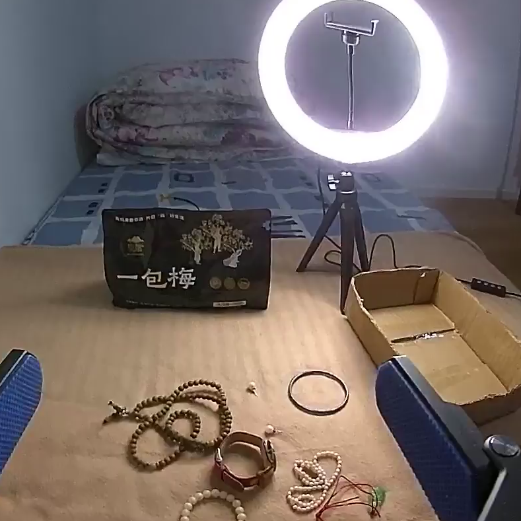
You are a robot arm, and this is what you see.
Query: Suppose the image is rotated 180 degrees. Which of the tripod located at [343, 207] or the brown leather watch located at [244, 440] would end up nearer the bottom edge?
Result: The tripod
Query: With the photo rotated by one half turn, is the tripod located at [343, 207] to the right or left of the brown leather watch located at [244, 440]?
Result: Left
